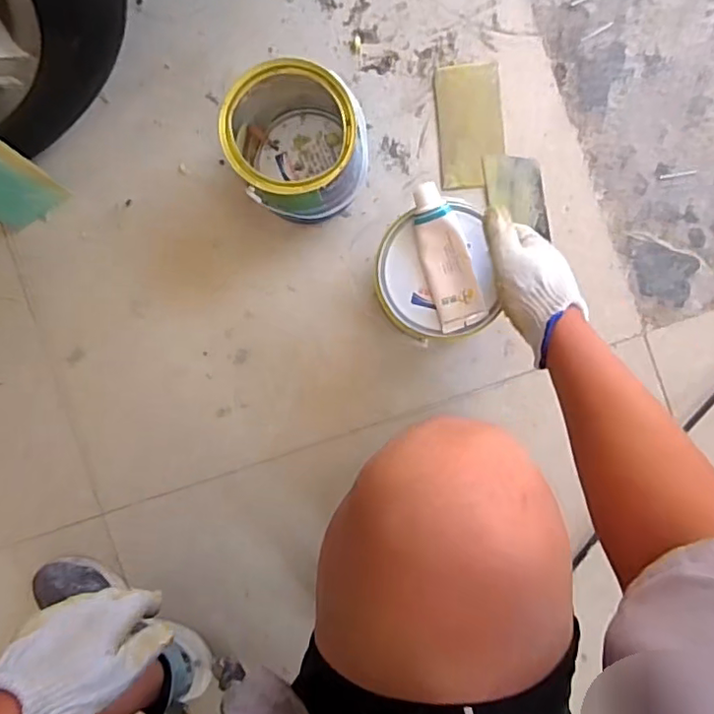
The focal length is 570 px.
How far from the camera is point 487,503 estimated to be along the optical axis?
0.309 m

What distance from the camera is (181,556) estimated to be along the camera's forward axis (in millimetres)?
834

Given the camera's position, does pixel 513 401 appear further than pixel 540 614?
Yes

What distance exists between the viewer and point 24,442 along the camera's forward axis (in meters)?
0.832

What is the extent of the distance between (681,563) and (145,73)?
0.866 m

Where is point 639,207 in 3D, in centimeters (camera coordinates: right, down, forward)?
(37.5, -19.8, 76.6)

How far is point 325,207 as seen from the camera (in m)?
0.727

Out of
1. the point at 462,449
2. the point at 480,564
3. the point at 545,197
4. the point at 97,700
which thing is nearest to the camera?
the point at 480,564

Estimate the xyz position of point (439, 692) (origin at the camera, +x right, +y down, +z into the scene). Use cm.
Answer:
(4.7, 19.0, 32.1)

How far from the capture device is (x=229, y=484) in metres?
0.840

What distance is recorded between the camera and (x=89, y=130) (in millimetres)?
802

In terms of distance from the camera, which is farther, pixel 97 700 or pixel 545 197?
pixel 545 197

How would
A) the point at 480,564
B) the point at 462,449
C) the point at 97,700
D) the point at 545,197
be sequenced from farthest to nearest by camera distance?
the point at 545,197 > the point at 97,700 > the point at 462,449 > the point at 480,564

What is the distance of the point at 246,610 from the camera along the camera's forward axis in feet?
2.741

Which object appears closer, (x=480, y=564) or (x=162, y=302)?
(x=480, y=564)

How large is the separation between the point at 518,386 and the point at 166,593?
0.589 meters

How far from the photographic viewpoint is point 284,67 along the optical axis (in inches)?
25.05

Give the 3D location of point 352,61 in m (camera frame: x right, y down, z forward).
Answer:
(-0.007, -0.405, 0.787)

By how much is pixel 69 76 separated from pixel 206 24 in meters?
0.228

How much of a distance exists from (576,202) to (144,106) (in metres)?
0.616

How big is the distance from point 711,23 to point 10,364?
1074mm

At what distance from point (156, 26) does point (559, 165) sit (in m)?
0.598

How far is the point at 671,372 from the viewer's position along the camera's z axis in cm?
75.9
